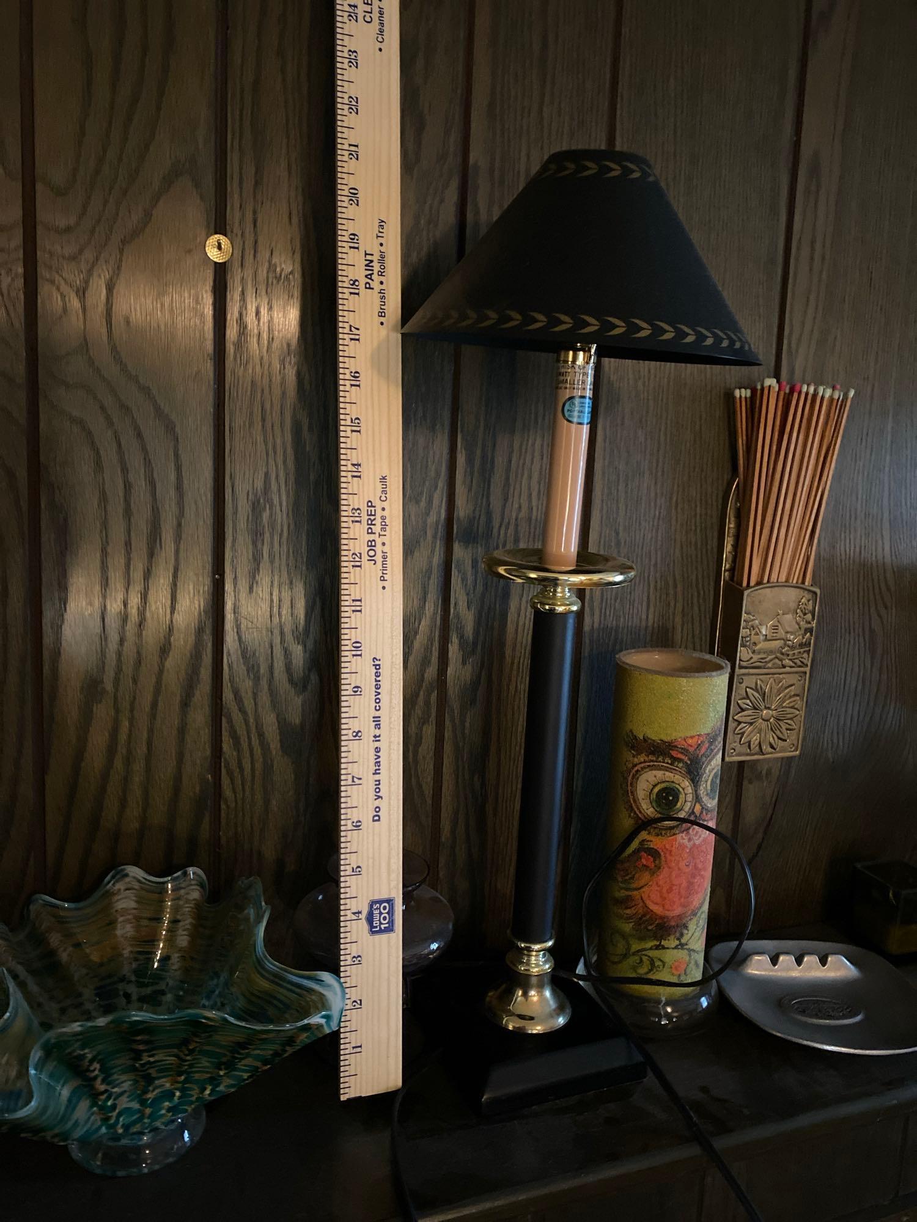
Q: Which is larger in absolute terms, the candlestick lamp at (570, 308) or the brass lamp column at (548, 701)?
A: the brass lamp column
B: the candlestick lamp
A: B
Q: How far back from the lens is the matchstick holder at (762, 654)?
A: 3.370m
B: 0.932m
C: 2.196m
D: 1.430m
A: B
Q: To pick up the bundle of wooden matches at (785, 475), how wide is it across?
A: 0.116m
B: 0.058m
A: B
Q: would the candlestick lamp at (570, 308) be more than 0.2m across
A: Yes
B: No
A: B
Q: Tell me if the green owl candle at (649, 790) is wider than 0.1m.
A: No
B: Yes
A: A
